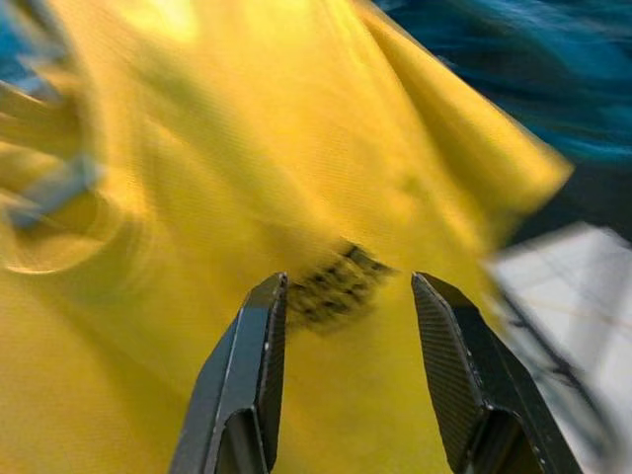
What's the distance from my viewpoint to the spot at pixel <211, 381> (centimeters)? Return JSON. Answer: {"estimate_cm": 7}
4 centimeters: is the spot at pixel <223, 375> farther than that from the camera? Return JSON. Answer: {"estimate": true}
Roughly how much farther back than the spot at pixel <491, 454> is the spot at pixel <436, 330> (centimeters)? Return JSON. Answer: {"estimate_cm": 2}
